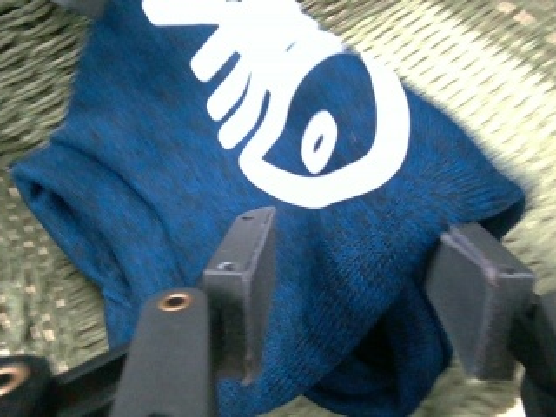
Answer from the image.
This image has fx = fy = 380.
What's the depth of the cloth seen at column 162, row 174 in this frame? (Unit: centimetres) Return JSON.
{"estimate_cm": 16.7}
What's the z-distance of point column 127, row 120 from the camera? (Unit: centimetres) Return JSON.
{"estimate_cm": 18.2}
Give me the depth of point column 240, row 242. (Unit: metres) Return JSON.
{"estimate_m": 0.082}
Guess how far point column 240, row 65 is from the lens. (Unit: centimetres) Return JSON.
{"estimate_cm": 15.8}
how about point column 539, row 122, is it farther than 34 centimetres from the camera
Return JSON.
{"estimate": false}
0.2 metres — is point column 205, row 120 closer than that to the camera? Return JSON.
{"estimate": true}
